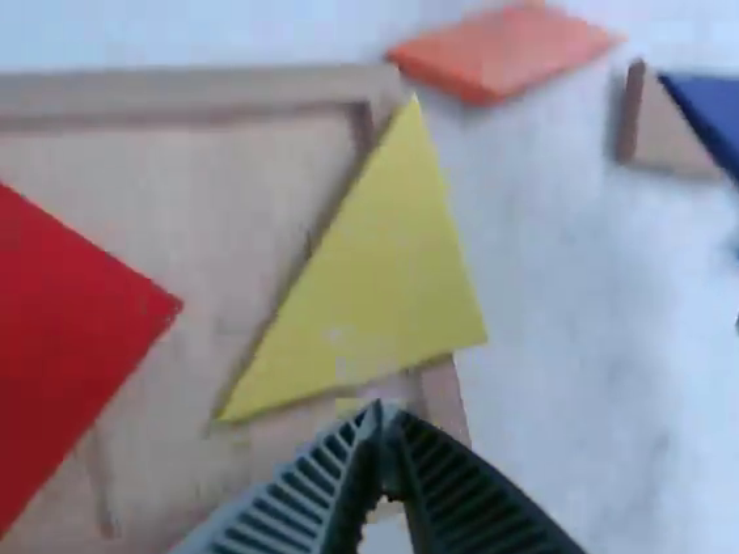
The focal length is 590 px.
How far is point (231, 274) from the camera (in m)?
0.15
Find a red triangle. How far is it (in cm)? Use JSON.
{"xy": [83, 317], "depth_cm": 13.1}
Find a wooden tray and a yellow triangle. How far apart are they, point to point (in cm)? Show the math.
Wooden tray: at (207, 176), depth ~ 14.7 cm
Yellow triangle: at (380, 304), depth ~ 14.9 cm
Difference across the image ~ 5.3 cm
Depth difference = 14.9 - 14.7 = 0.2 cm
Total distance = sqrt(difference across the image**2 + depth difference**2) = sqrt(5.3**2 + 0.2**2) = 5.3 cm
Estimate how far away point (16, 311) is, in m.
0.13
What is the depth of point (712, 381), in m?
0.18
